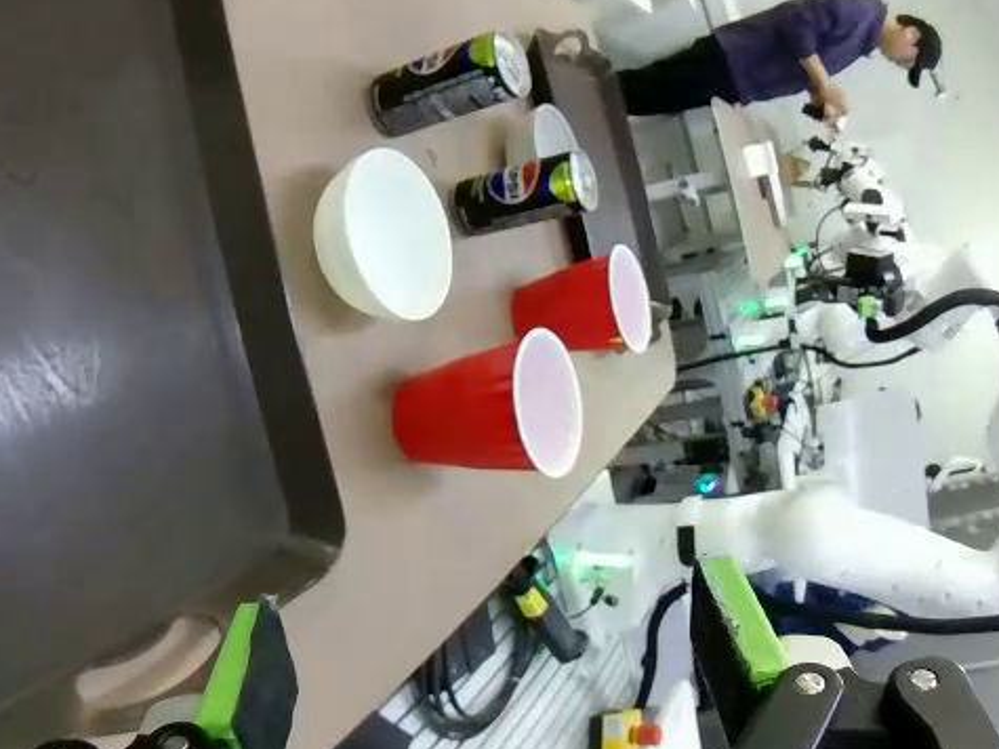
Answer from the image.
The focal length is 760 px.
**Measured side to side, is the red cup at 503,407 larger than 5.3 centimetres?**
Yes

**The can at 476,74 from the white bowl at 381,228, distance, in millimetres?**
Around 131 millimetres

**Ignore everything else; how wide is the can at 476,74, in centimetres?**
Around 4.9 centimetres

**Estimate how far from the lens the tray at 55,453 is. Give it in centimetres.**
Around 29.9 centimetres

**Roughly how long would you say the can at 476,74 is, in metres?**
Around 0.121 metres

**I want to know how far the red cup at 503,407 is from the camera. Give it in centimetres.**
Around 45.1 centimetres

